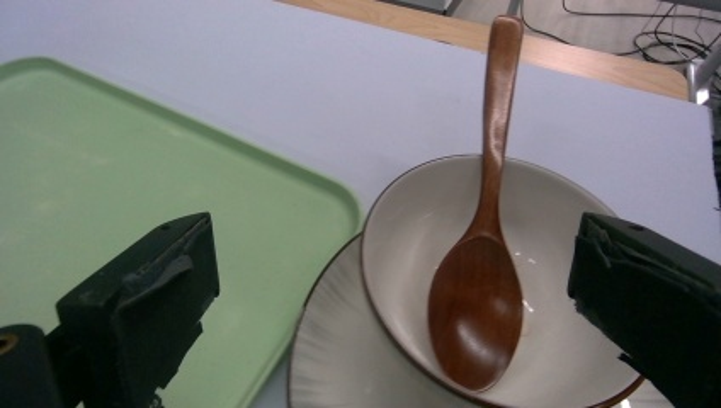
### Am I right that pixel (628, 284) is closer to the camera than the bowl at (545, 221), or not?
yes

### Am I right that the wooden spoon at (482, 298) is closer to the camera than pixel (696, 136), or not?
yes

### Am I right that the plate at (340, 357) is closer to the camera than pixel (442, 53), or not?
yes

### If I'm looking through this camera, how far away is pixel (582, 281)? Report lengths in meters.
0.085 m

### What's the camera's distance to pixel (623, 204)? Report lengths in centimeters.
25.6 cm

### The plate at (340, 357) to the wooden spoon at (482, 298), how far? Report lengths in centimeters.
7.4 cm

